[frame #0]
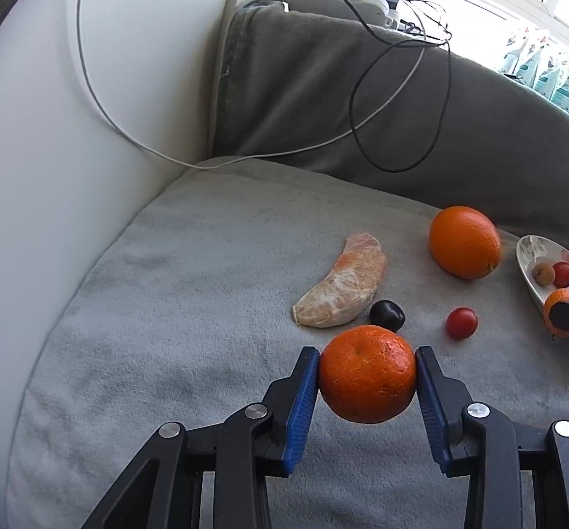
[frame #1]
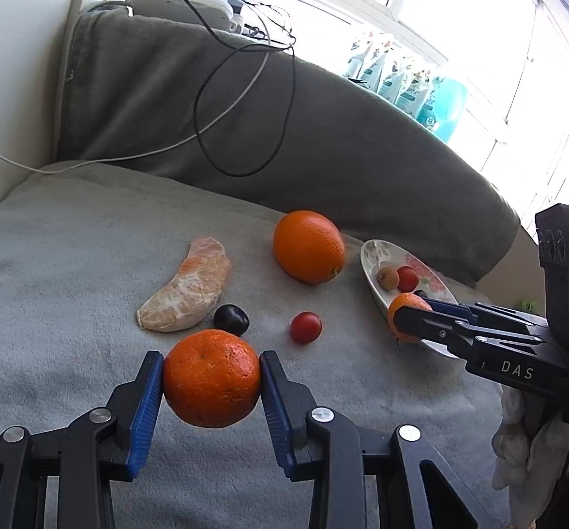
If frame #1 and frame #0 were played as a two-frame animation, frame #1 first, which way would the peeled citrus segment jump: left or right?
right

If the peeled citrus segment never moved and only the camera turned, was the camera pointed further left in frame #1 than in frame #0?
no

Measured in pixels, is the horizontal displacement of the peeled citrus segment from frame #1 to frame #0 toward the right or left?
right

